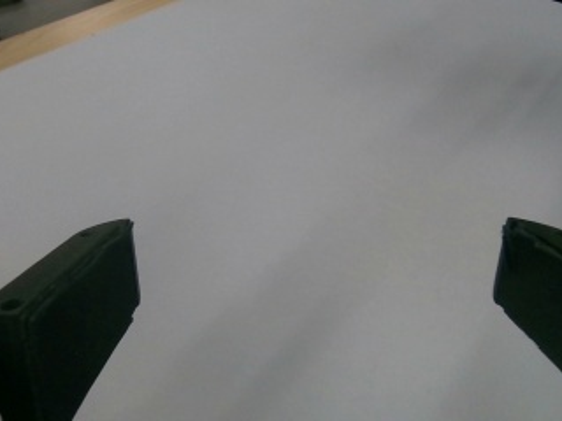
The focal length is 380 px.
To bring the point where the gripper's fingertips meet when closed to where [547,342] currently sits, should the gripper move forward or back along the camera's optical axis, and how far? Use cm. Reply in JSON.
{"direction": "back", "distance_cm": 3.8}

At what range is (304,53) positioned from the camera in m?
0.34

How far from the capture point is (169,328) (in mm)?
186

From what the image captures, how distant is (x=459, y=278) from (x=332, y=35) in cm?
26.5

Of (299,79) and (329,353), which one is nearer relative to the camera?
(329,353)

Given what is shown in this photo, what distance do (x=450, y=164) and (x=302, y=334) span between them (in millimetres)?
160

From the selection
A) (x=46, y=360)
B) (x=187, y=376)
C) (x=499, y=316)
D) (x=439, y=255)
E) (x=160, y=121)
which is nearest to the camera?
(x=46, y=360)

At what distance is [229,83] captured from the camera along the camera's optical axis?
0.31m

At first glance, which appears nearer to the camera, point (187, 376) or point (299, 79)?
point (187, 376)

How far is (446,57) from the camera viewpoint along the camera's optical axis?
1.142 feet

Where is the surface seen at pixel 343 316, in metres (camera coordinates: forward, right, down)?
(0.193, 0.031, 0.054)

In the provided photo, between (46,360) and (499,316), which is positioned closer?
(46,360)

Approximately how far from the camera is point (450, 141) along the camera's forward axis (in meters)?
0.28

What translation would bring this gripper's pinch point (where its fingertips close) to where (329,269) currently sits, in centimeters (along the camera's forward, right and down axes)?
(9.7, 1.8, 2.6)

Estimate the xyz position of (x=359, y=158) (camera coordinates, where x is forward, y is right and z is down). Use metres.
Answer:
(0.263, 0.054, -0.036)

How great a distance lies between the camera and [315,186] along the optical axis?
24.6 cm

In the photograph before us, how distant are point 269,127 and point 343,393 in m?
0.19

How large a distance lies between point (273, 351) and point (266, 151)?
13.8 centimetres

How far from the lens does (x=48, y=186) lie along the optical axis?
240 mm

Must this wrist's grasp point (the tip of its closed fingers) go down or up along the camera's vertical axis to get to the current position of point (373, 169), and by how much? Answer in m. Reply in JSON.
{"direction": "up", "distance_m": 0.034}

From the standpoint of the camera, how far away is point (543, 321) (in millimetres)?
75

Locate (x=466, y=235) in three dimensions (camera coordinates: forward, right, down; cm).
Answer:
(22.6, 10.9, 1.5)

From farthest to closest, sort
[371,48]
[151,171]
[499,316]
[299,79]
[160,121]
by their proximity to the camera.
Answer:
[371,48] > [299,79] > [160,121] > [151,171] > [499,316]

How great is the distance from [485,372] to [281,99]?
0.23 meters

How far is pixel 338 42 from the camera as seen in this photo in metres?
0.36

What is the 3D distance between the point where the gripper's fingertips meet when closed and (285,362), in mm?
92

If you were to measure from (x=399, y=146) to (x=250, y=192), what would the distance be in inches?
4.47
